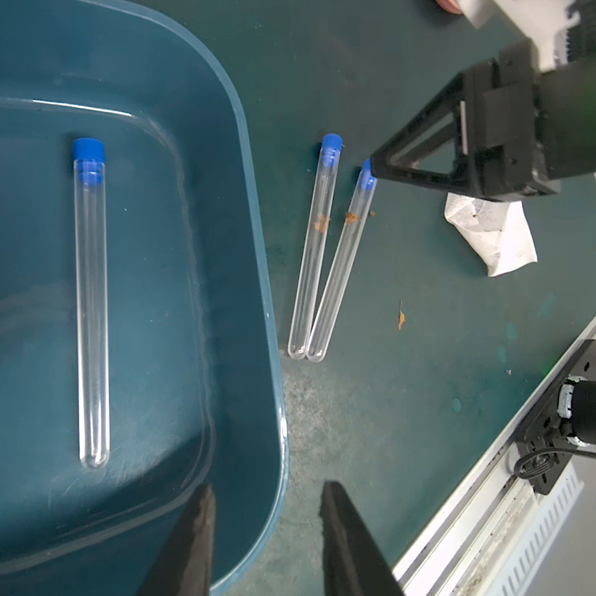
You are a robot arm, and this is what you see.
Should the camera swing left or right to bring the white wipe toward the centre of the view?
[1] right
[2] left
1
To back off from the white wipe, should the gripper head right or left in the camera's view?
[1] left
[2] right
1
